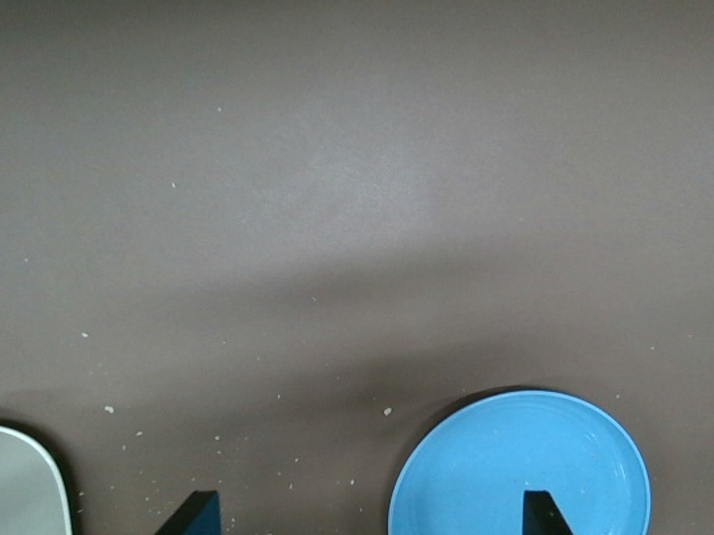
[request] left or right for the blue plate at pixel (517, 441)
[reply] right
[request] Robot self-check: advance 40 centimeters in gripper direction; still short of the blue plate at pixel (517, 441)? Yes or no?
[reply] no
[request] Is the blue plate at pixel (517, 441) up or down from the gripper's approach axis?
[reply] down
